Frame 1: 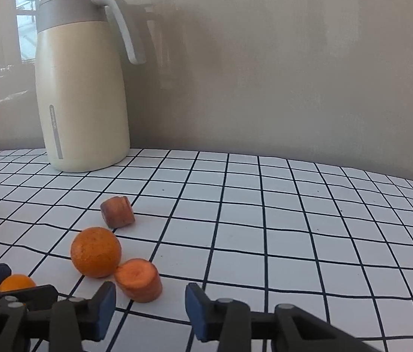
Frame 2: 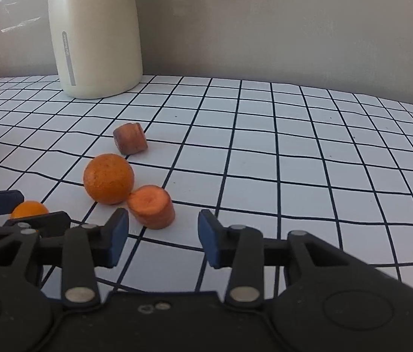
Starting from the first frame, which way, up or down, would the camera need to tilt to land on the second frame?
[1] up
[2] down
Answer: 2
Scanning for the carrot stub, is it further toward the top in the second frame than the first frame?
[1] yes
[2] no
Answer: 1
